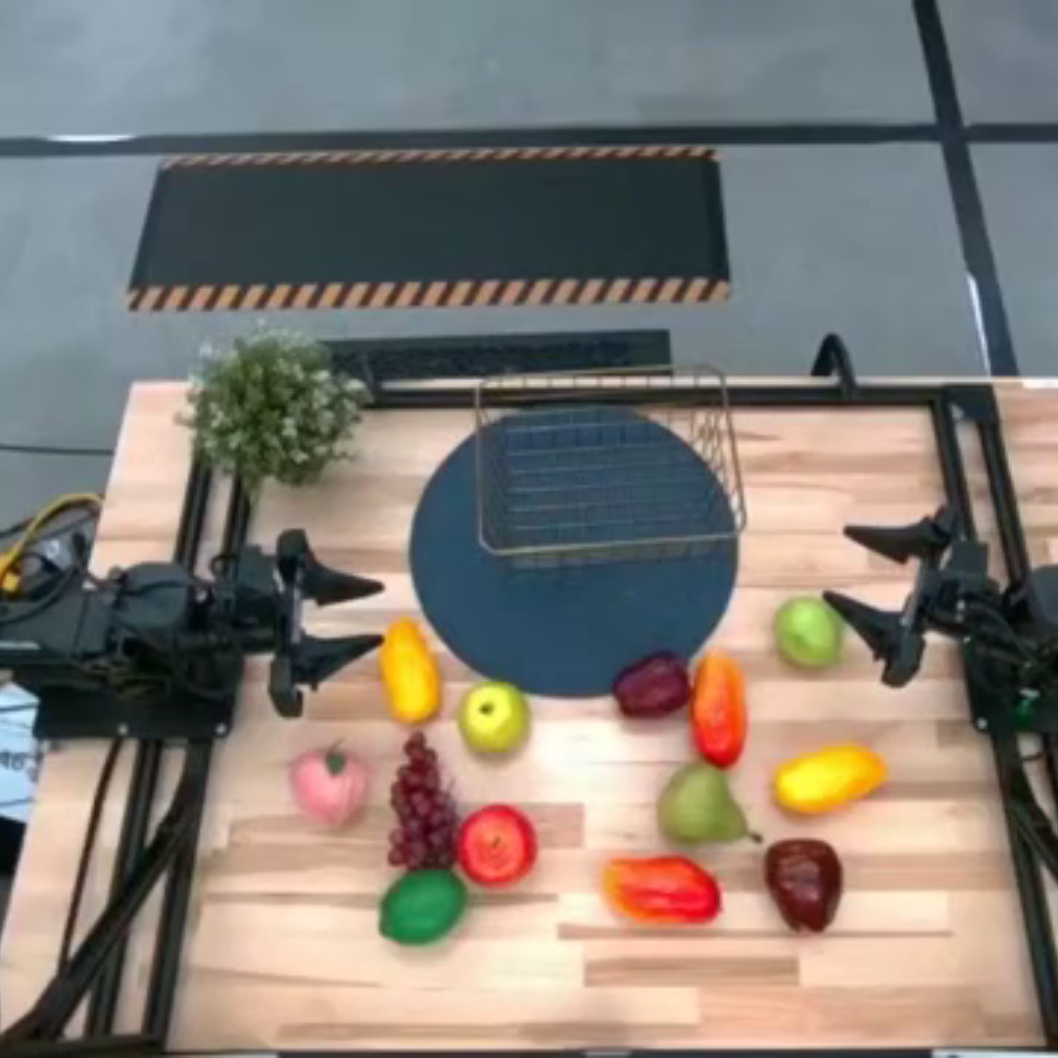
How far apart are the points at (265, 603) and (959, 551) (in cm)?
60.6
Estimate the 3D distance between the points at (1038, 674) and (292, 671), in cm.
70.5
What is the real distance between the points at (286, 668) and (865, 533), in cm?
55.1
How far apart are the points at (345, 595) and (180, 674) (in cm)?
17.9
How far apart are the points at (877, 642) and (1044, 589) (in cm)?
15.6
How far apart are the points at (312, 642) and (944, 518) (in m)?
0.597
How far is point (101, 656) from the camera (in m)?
0.824
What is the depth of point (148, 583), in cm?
78.2
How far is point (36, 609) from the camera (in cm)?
85.3
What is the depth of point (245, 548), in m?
0.844
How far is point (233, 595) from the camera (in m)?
0.862
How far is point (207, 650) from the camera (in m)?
0.853
